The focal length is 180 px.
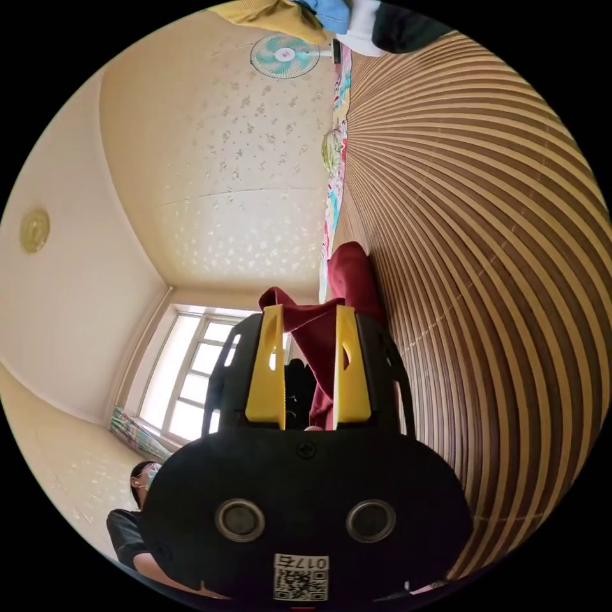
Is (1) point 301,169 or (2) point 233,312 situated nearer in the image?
(1) point 301,169

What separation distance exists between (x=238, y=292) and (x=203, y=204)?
1.324 m

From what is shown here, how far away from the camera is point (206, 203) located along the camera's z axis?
1.421 m

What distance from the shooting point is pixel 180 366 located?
2069 millimetres

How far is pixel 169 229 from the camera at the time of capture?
64.91 inches

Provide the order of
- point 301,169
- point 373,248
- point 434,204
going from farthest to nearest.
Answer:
point 301,169, point 373,248, point 434,204

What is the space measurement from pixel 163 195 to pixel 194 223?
50.7cm

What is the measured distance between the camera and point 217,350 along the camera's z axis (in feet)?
7.318

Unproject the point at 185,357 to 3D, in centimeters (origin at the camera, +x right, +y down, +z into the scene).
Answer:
(-172.0, 63.9, 213.7)

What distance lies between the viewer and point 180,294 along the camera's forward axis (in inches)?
98.96

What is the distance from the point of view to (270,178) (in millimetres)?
1241

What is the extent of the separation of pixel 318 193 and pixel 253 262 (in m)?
1.102

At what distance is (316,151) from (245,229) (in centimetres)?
101.6

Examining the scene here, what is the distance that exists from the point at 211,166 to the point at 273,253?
1109mm

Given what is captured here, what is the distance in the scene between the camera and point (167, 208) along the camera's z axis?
143.1 cm

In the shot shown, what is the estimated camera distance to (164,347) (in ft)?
7.390

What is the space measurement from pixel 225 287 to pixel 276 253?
1.031 metres

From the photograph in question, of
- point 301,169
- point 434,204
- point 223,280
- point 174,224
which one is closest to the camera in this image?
point 434,204

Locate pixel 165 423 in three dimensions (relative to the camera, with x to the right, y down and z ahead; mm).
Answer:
(-1820, 1422, 1593)

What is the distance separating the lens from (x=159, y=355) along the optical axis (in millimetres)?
2175

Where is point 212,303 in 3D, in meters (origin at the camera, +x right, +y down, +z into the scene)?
(-1.385, -0.127, 2.409)

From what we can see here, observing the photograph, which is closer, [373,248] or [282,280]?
[373,248]

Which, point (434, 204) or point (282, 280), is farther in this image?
point (282, 280)
